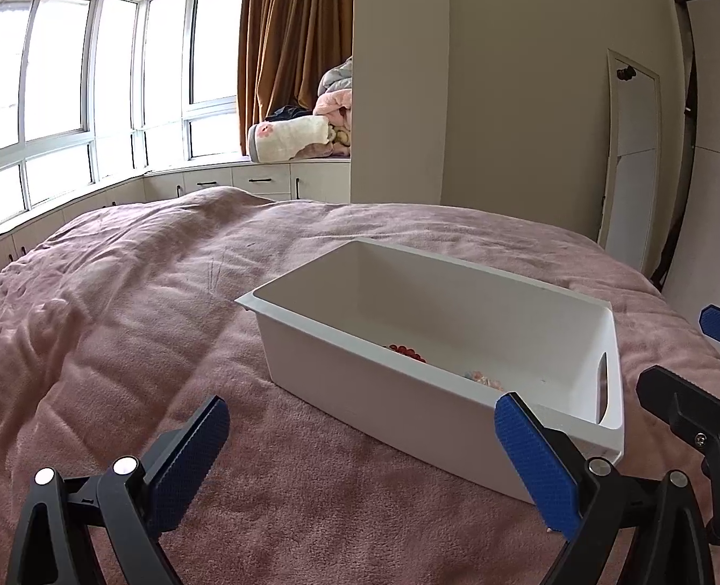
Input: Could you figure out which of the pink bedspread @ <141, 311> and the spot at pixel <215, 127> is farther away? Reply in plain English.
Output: Of the pink bedspread @ <141, 311> and the spot at pixel <215, 127>, the one farther from the camera is the spot at pixel <215, 127>.
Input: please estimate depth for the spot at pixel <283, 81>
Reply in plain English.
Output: The range from the camera to the spot at pixel <283, 81> is 177.5 cm.
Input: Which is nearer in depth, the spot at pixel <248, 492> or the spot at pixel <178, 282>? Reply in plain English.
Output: Comparing the spot at pixel <248, 492> with the spot at pixel <178, 282>, the nearer to the camera is the spot at pixel <248, 492>.
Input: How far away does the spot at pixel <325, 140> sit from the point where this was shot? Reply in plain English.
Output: The depth of the spot at pixel <325, 140> is 156.1 cm.
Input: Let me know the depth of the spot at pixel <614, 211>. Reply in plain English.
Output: The distance between the lens and the spot at pixel <614, 211> is 120.7 cm.
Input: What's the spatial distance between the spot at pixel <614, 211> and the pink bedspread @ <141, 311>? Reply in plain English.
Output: The vector from the spot at pixel <614, 211> to the pink bedspread @ <141, 311> has a length of 177.8 cm.
